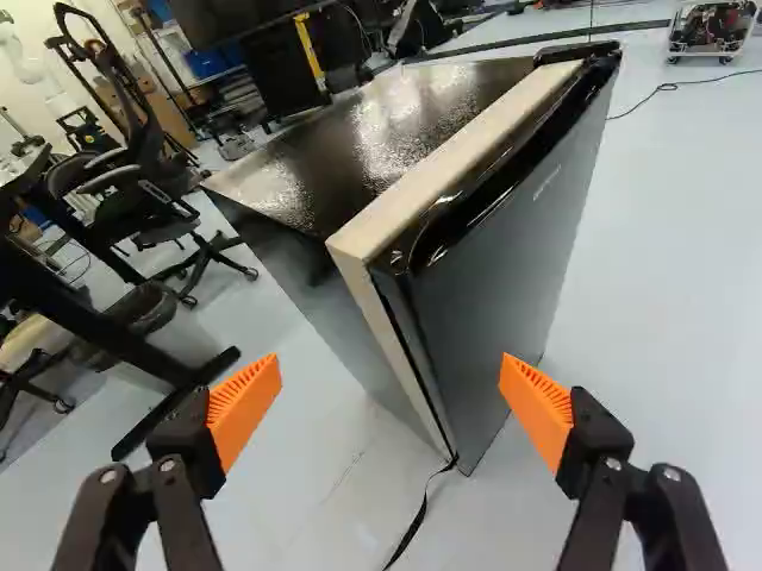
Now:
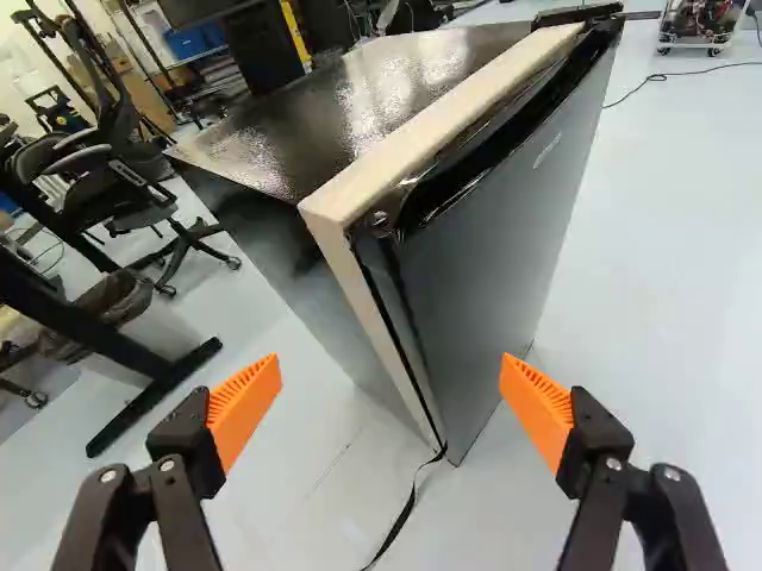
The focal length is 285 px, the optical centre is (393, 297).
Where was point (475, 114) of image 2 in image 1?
[480, 156]
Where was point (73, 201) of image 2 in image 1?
[103, 217]
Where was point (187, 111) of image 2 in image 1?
[207, 128]
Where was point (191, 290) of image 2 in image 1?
[211, 301]
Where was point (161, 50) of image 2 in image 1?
[182, 70]
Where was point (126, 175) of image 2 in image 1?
[153, 193]
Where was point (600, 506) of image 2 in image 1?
on the gripper
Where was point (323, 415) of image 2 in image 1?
[337, 423]
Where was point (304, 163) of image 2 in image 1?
[326, 200]
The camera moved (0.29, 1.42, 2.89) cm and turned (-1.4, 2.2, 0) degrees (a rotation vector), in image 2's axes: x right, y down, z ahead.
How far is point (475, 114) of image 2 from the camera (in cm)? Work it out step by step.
Same point in image 1: (480, 156)
Lens distortion: small
Corrected for the turn = (480, 156) rotated by (1.4, -2.2, 0) degrees = (469, 149)
Parallax in y = 149 - 114 = 35 px
Pixels from centre = 149 - 297 = -148 px
Depth = (focal length * move down - pixels from centre * move ahead) / parallax = (285 * 1.42 - (-148) * 2.89) / 35 = (404.7 - (-427.72)) / 35 = 832.42 / 35 = 23.8 cm
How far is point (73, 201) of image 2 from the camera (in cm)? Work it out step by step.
Same point in image 1: (103, 217)
Lens distortion: too large to triangulate
Depth: about 108.6 cm
